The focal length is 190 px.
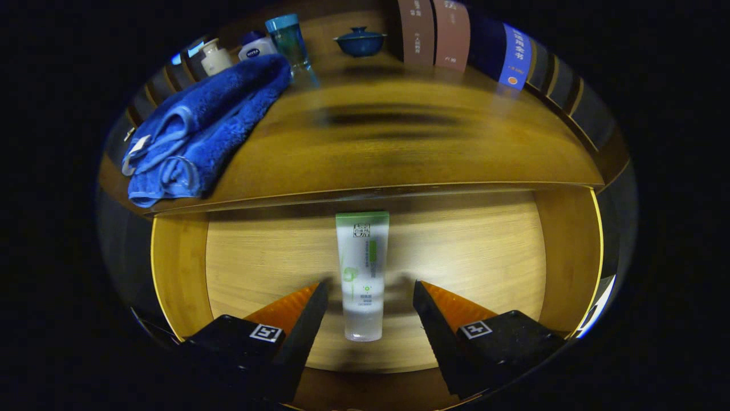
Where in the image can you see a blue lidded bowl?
[360, 41]

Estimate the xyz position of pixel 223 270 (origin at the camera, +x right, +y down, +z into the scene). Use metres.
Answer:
(-0.197, 0.089, 0.183)

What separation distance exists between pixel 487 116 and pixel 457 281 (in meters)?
0.176

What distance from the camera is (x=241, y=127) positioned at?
94 millimetres

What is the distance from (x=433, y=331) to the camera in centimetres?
8.2

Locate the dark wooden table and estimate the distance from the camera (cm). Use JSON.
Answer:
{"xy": [399, 154], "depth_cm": 8.9}

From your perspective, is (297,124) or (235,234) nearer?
(297,124)

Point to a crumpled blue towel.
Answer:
[199,131]

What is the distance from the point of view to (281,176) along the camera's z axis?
0.295ft

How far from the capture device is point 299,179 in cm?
8.8

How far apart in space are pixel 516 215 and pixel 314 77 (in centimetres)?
29.5

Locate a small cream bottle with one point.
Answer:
(215, 57)

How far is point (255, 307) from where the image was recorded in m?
0.168

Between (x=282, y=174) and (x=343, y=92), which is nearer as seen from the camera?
(x=282, y=174)

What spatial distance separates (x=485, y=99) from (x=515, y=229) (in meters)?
0.168

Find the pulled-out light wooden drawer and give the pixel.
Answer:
(177, 268)

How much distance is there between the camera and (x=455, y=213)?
7.25 inches

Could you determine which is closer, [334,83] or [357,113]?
[357,113]

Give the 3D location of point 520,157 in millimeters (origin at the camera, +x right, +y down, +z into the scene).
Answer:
(95, -40, 84)

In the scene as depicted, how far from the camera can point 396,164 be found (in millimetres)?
87

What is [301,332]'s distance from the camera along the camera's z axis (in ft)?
0.244

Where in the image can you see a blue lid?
(250, 36)

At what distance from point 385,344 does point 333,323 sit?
0.062 meters
